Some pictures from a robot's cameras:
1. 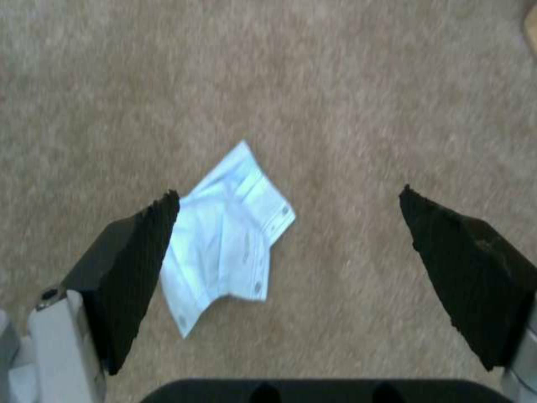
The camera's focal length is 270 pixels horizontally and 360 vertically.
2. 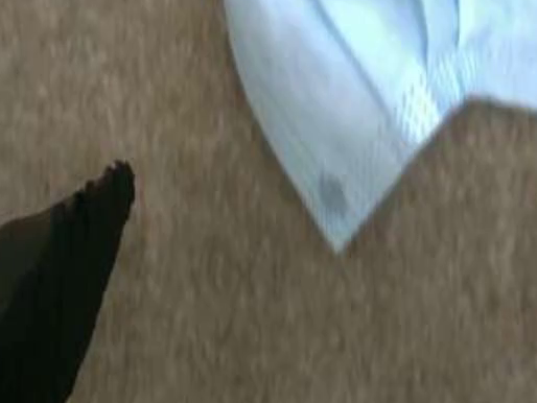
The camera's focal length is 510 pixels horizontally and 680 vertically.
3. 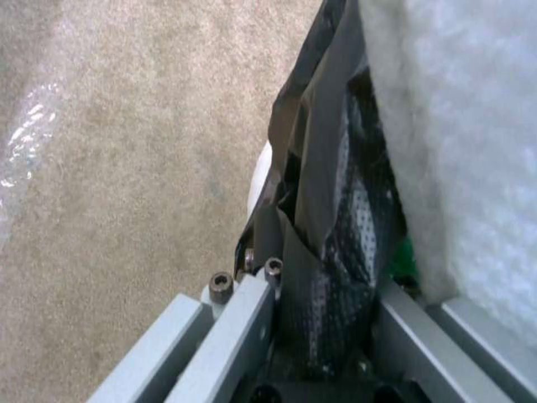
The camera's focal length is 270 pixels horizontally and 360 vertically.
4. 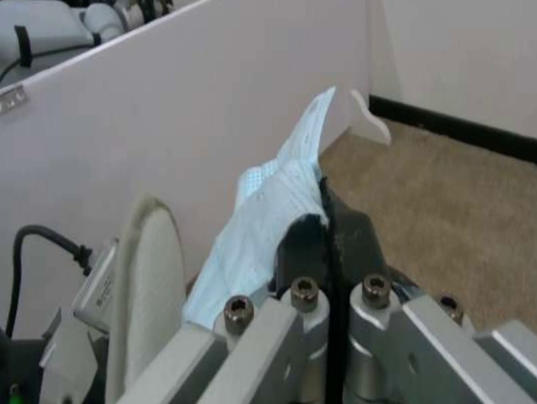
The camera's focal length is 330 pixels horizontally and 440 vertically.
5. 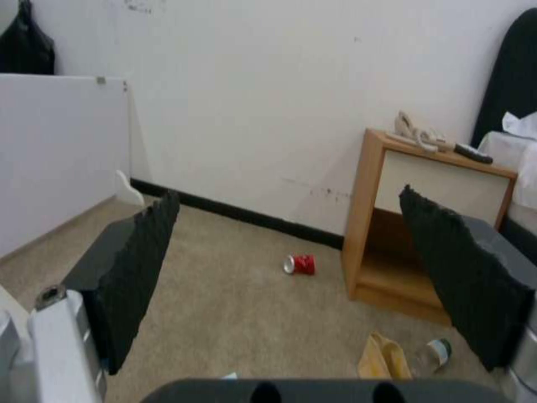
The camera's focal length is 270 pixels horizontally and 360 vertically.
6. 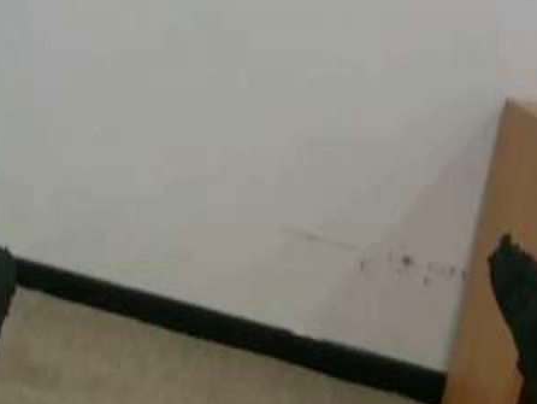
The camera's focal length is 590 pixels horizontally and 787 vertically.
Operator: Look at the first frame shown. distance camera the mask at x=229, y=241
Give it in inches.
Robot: 9
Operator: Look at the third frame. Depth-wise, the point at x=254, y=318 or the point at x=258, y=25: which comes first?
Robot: point at x=254, y=318
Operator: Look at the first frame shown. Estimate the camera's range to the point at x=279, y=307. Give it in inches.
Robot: 9
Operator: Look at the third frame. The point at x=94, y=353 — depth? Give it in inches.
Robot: 12
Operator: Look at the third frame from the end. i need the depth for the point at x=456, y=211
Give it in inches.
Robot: 29
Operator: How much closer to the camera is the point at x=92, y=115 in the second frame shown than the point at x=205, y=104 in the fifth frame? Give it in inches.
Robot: 43
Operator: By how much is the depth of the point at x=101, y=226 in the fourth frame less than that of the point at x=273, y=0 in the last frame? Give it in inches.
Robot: 17
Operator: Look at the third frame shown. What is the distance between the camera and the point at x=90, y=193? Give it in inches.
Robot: 14
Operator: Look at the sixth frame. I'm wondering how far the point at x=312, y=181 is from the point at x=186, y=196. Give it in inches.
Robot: 9
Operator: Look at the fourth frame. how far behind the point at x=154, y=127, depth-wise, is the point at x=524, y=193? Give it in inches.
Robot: 4
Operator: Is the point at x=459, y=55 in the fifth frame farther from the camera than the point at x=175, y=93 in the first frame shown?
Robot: Yes.
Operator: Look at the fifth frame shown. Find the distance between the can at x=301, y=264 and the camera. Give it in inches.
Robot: 41
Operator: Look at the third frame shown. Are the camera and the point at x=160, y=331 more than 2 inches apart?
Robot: Yes.
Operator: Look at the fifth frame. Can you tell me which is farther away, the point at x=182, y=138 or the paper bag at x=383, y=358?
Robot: point at x=182, y=138
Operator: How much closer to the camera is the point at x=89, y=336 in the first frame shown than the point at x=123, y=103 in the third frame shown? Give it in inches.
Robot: 13
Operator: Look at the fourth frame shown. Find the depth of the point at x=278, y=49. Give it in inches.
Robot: 30
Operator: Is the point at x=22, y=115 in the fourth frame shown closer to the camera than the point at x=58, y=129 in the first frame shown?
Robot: No.
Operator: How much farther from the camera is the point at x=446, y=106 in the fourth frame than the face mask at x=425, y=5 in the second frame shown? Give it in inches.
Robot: 30
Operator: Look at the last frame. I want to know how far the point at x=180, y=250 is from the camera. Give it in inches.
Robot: 44
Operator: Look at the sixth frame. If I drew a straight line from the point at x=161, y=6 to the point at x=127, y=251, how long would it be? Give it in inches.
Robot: 14
